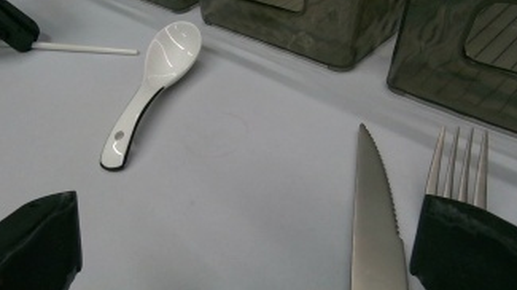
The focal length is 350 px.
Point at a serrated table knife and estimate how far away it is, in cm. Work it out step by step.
Location: (379, 263)
Opposite edges: (352, 246), (403, 247)
Apparent span = √((403 - 352)² + (247 - 246)²) = 51 px
Actual span ≈ 2.0 cm
Distance from the camera = focal length × actual span / apparent span = 350 × 2.0 / 51 = 13.7 cm
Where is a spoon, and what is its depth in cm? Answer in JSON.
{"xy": [174, 50], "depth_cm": 25.5}
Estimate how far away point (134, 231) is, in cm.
17.3
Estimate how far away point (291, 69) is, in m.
0.239
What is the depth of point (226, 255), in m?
0.156
